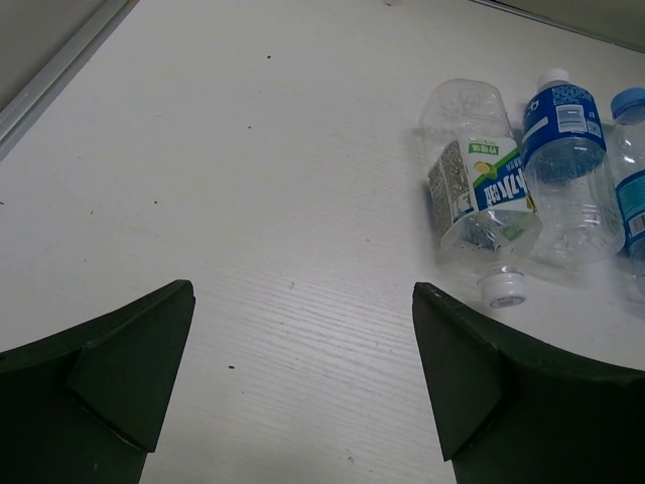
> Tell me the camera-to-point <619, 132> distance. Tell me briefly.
About 401 millimetres.
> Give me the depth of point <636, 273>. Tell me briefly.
Maybe 335 millimetres.
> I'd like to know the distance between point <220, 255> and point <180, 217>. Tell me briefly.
approx 47 millimetres
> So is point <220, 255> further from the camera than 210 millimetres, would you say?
Yes
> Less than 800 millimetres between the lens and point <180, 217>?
Yes
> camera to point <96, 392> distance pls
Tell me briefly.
86 millimetres, roughly.
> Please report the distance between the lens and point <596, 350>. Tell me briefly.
About 307 millimetres from the camera.
